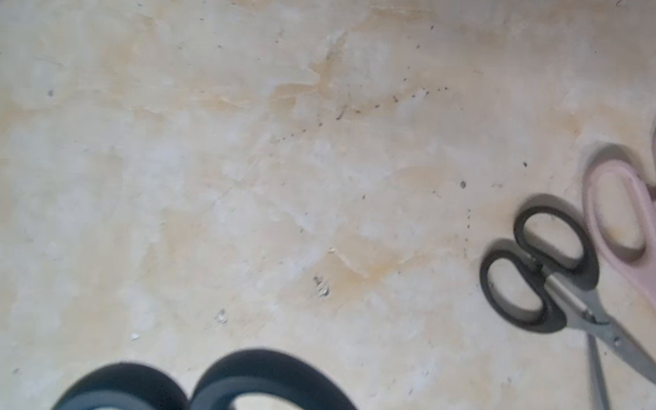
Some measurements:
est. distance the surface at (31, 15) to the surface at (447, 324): 26 centimetres
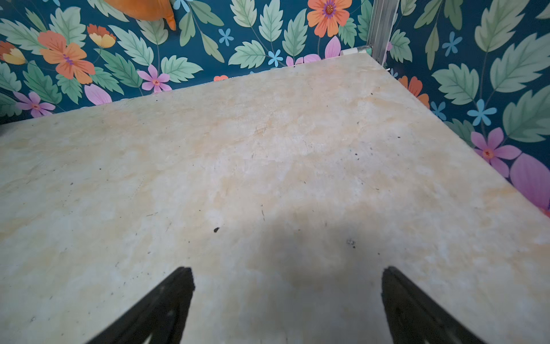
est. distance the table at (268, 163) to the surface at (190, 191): 10 centimetres
